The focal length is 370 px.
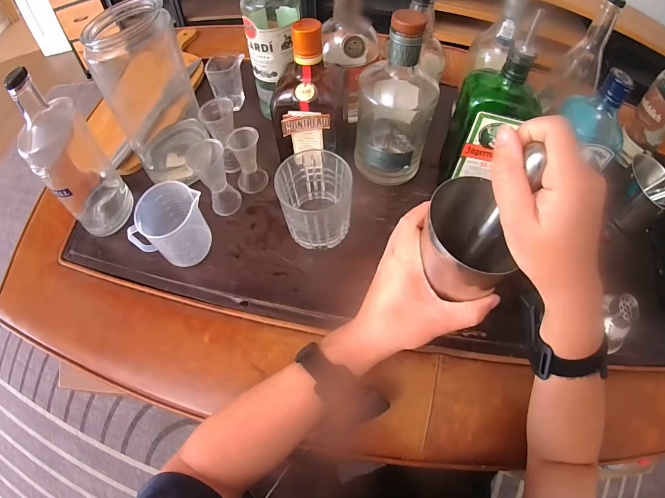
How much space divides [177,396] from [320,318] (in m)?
0.19

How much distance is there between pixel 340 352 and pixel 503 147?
20.9 cm

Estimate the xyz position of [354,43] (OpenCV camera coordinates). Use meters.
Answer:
(0.027, -0.265, 0.418)

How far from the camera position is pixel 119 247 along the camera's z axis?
17.94 inches

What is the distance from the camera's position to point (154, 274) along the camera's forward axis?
436 mm

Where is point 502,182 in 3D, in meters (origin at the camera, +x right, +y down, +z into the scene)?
(0.103, -0.040, 0.203)

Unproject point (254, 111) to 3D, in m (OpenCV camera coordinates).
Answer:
(-0.129, -0.227, 0.564)

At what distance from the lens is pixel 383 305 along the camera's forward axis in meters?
0.30

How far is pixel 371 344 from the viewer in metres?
0.30

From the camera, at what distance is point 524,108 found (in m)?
0.34

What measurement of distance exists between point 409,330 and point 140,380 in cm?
31.5

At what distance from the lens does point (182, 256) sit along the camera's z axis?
0.43m

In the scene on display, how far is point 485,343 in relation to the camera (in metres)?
0.37

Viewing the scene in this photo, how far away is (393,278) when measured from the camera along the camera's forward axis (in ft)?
0.98

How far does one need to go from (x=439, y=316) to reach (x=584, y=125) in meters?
0.29

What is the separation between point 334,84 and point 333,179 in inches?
4.50

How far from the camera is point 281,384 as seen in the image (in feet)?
1.04

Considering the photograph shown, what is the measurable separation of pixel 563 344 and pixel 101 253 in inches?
21.80
